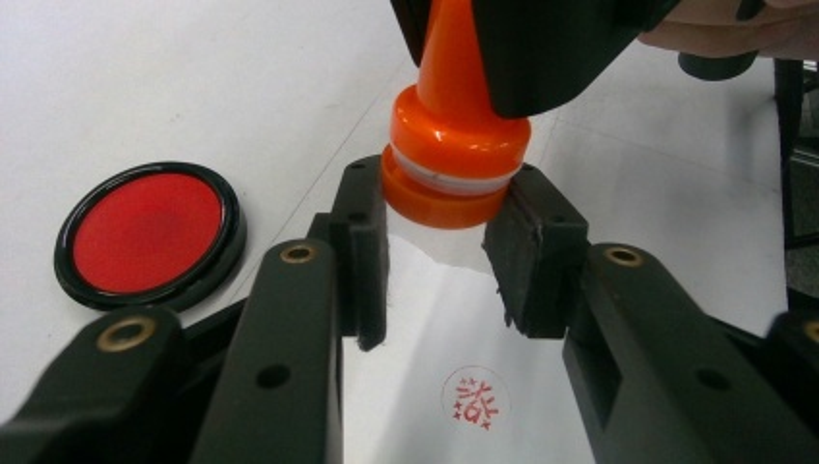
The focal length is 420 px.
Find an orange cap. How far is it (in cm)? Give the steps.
Pixel: (452, 153)
Endpoints: (399, 96), (527, 139)
Size in pixels = √((527 − 399)² + (139 − 96)²) = 135 px
Physical size ≈ 2.7 cm
Distance from the camera = focal length × physical size ÷ size in pixels = 420 × 2.7 ÷ 135 = 8.4 cm
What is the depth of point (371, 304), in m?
0.081
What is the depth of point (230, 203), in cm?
17.1
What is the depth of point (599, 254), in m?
0.080
